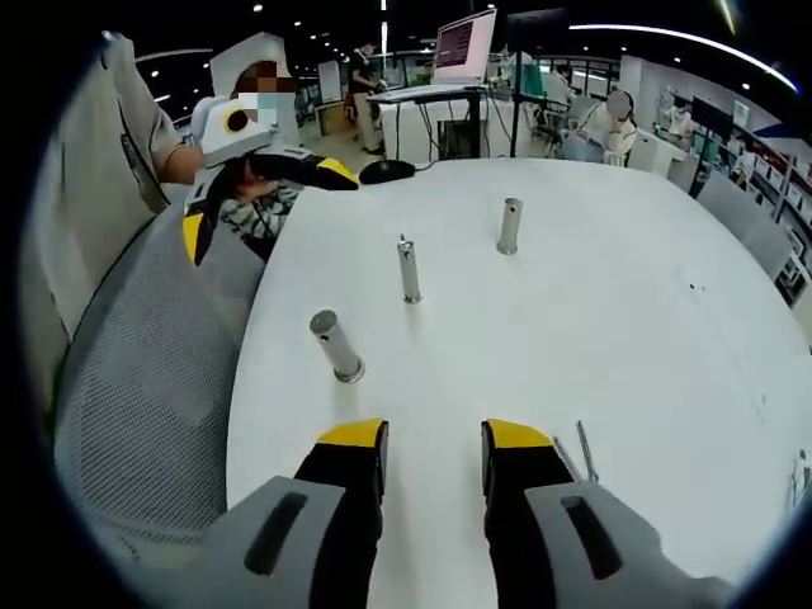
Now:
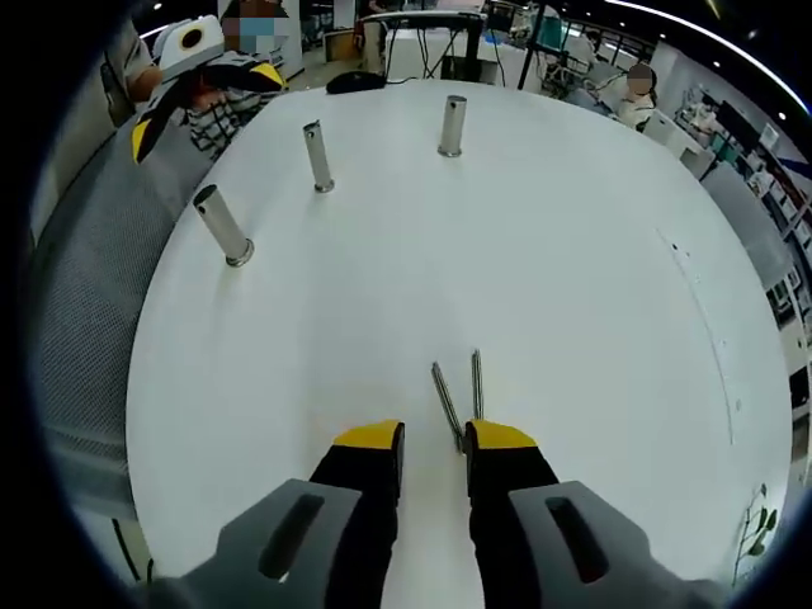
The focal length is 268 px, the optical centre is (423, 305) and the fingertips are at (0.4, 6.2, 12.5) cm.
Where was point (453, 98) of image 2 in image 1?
[510, 201]
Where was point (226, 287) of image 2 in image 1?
[344, 403]
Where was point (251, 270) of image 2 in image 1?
[366, 385]
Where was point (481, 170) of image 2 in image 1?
[538, 263]
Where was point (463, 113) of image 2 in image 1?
[519, 213]
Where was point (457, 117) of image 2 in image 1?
[515, 219]
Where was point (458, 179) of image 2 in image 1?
[521, 273]
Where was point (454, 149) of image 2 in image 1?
[512, 246]
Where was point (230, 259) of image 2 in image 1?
[342, 375]
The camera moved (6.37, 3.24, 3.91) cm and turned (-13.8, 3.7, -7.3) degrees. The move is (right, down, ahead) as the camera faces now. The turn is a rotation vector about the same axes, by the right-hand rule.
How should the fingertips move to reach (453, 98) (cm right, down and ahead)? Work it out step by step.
Same point in image 1: (510, 201)
Lens distortion: too large to triangulate
Depth ~ 19.0 cm
Right of the camera ~ 2.7 cm
Down from the camera ~ -18.9 cm
Offset = (right, down, depth) - fingertips = (2.7, -18.9, 19.0) - (0.4, 6.2, 12.5) = (2.3, -25.1, 6.5) cm
Between the fingers? no
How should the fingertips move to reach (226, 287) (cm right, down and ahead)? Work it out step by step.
Same point in image 1: (344, 403)
Lens distortion: too large to triangulate
Depth ~ 15.6 cm
Right of the camera ~ -14.3 cm
Down from the camera ~ -1.3 cm
Offset = (right, down, depth) - fingertips = (-14.3, -1.3, 15.6) - (0.4, 6.2, 12.5) = (-14.7, -7.5, 3.1) cm
Between the fingers? no
